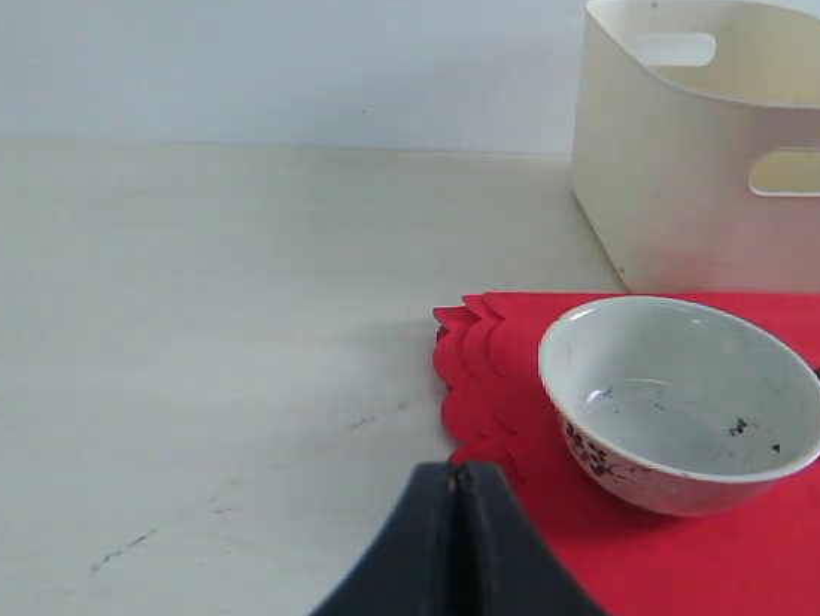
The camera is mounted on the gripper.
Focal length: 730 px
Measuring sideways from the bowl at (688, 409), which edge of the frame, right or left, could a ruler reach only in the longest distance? Left.
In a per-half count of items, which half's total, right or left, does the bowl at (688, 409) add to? Right.
